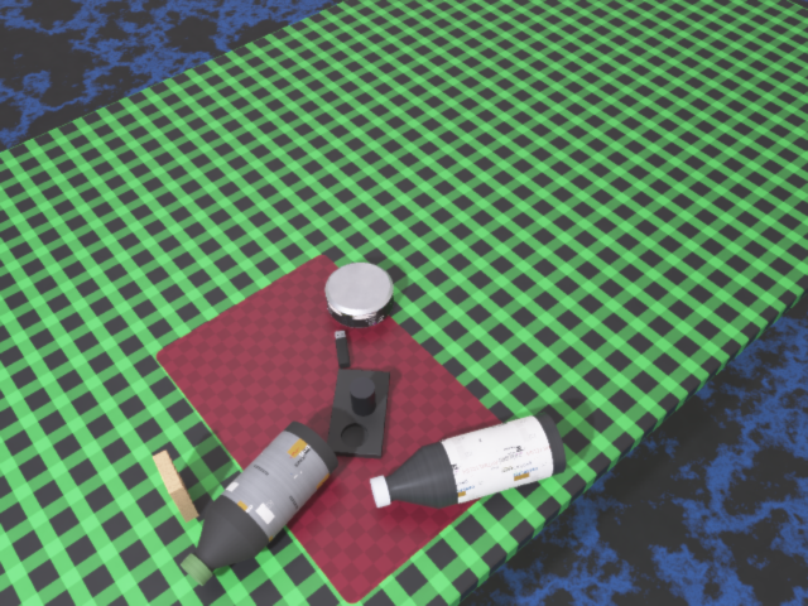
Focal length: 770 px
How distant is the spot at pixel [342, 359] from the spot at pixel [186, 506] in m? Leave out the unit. 0.245
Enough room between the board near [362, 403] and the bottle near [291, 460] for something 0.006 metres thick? Yes.
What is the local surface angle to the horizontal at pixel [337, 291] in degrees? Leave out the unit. 0
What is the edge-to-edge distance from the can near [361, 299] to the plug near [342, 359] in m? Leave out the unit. 0.009
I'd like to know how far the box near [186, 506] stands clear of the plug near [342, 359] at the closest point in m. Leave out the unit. 0.217
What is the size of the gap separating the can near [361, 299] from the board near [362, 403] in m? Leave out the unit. 0.065
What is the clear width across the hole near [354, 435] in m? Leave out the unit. 0.031
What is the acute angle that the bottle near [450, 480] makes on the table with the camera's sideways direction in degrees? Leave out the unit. 17
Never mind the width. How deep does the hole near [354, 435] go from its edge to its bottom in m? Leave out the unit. 0.007
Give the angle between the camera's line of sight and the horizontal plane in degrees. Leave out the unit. 52
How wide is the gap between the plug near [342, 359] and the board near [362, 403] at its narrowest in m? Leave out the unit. 0.006
